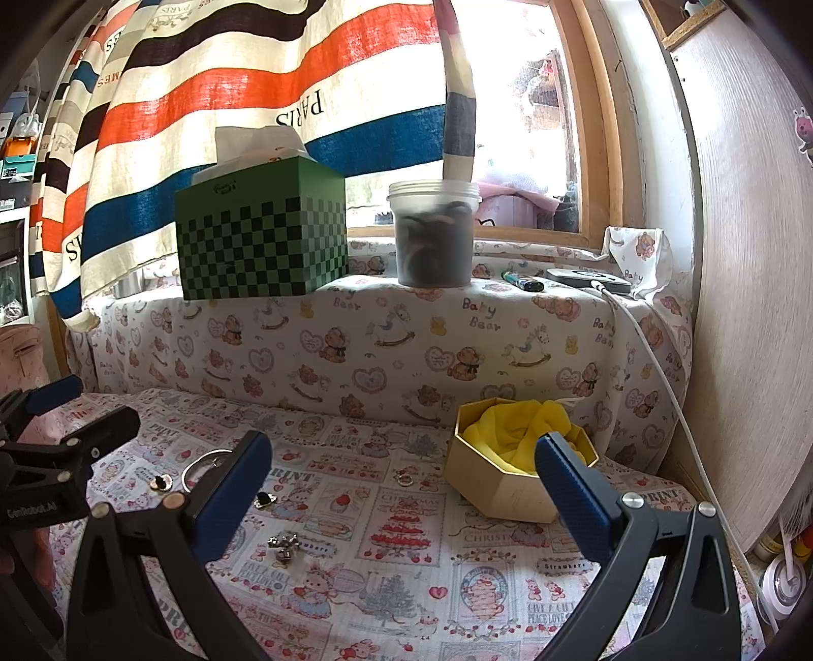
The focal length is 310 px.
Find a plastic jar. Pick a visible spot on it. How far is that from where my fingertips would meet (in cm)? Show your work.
Where the fingertips would meet: pixel (406, 428), depth ~ 12.9 cm
Plastic jar: pixel (433, 212), depth ~ 26.9 cm
Forward = object depth - fingertip depth = 26.9 - 12.9 = 14.0 cm
Right of the fingertips ~ 2.6 cm
Down from the fingertips ~ -15.7 cm
Total distance = sqrt(forward**2 + right**2 + down**2) = sqrt(14.0**2 + 2.6**2 + (-15.7)**2) = 21.2 cm
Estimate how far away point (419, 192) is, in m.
0.261
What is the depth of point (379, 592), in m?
0.138
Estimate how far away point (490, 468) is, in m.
0.183
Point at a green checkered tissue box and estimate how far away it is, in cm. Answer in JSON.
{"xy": [260, 230], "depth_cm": 25.8}
